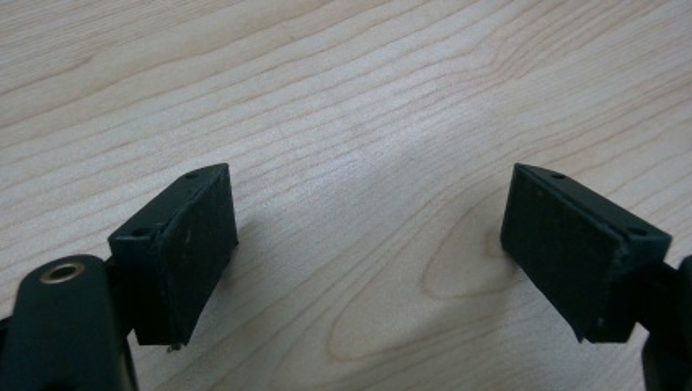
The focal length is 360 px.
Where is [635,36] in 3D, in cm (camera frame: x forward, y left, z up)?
(13.7, -11.3, 6.2)

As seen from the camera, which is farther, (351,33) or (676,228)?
(351,33)

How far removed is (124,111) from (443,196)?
110 millimetres

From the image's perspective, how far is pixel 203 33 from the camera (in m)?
0.136

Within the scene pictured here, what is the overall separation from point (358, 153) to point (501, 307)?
6.1cm

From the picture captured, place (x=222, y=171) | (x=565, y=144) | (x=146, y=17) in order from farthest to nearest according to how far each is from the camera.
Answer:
1. (x=146, y=17)
2. (x=565, y=144)
3. (x=222, y=171)

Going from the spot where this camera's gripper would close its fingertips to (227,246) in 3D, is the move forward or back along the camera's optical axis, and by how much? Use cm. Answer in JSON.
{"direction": "back", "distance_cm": 2.1}

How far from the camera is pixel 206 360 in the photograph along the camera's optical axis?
90mm

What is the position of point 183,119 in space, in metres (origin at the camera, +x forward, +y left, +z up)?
(0.119, 0.055, 0.026)

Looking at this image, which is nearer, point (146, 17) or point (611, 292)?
point (611, 292)

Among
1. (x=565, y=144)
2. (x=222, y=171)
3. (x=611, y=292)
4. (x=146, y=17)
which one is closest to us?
(x=611, y=292)

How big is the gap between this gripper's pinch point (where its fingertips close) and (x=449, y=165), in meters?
0.026

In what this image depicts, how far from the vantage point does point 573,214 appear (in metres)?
0.069

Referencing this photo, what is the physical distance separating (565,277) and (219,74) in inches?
4.82

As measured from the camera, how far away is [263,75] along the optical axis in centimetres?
12.7

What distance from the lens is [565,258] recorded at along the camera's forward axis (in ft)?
0.238

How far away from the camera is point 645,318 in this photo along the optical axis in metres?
0.062

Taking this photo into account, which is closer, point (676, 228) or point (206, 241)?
point (206, 241)

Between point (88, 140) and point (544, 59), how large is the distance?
0.163 meters

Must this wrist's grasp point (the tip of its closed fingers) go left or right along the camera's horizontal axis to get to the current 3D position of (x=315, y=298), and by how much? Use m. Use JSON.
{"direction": "left", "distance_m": 0.018}

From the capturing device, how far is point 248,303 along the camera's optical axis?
0.095 m

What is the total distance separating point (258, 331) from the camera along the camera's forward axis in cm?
9.3

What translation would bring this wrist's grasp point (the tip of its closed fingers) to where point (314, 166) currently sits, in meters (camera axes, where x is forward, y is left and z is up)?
(0.001, 0.020, 0.011)

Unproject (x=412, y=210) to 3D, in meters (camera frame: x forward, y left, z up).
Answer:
(0.106, -0.020, -0.005)

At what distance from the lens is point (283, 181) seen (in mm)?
110

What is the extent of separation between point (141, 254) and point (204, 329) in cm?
4.1
